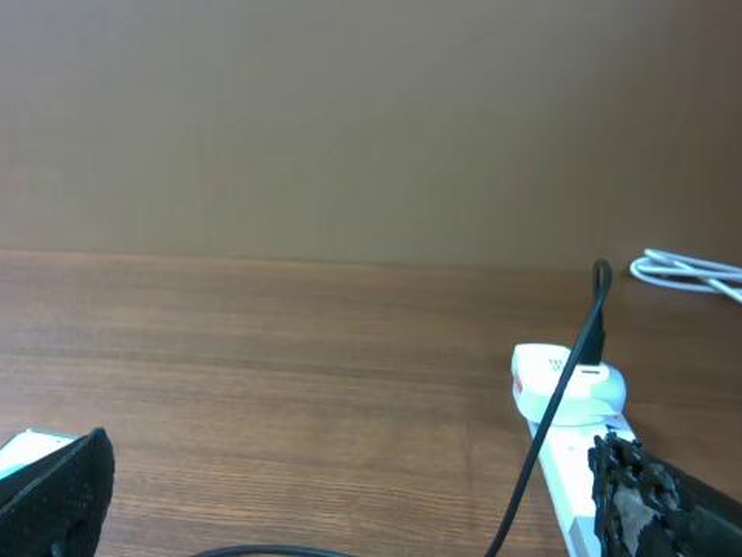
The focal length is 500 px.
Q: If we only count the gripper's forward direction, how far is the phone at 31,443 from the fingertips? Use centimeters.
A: 19.0
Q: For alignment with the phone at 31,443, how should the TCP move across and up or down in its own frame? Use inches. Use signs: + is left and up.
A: (8.8, -6.9)
